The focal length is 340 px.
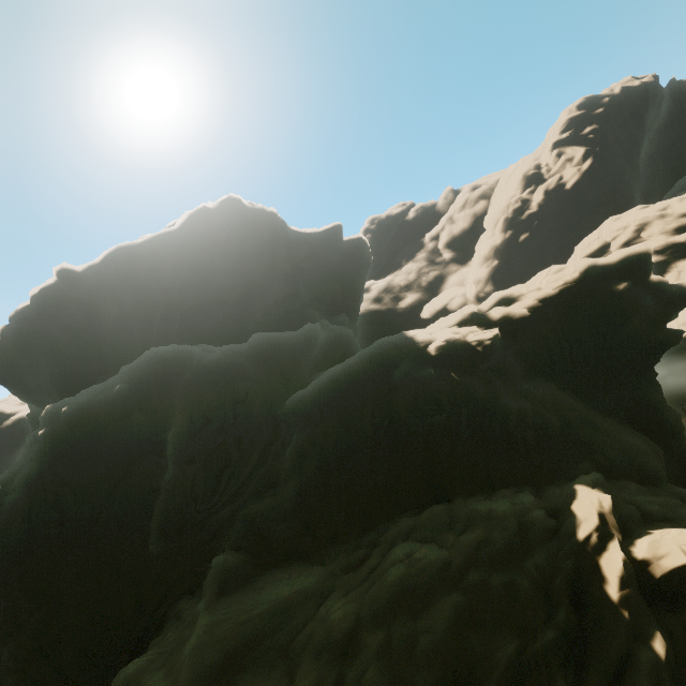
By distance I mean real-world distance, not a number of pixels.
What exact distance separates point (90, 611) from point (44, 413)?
10.8 meters

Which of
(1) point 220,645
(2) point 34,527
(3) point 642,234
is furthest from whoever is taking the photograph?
(3) point 642,234

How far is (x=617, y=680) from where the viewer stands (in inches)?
352

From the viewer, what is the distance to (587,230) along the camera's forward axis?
5934cm

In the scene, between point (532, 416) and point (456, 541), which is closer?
point (456, 541)

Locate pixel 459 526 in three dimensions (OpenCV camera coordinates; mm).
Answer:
(4932, 7796, 14547)

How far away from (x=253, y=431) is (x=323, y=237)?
36173 mm

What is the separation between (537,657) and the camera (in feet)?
31.9

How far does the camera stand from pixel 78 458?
1789cm

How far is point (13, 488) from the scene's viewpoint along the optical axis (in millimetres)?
18250

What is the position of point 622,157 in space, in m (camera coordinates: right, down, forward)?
(47.57, -31.68, 58.44)

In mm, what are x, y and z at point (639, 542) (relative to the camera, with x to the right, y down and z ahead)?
(9667, 6520, 11188)

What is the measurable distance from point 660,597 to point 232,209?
153 ft

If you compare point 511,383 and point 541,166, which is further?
point 541,166

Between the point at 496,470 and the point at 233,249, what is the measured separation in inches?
1383

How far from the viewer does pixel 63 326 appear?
125ft

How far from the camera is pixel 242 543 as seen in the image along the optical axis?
18188 millimetres

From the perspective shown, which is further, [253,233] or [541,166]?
[541,166]

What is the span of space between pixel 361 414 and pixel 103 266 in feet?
115

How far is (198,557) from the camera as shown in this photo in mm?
20688

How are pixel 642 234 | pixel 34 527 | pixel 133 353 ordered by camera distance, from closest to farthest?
pixel 34 527 → pixel 133 353 → pixel 642 234

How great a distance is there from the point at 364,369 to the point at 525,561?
12.3 metres

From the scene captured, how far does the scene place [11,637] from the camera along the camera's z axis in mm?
16438
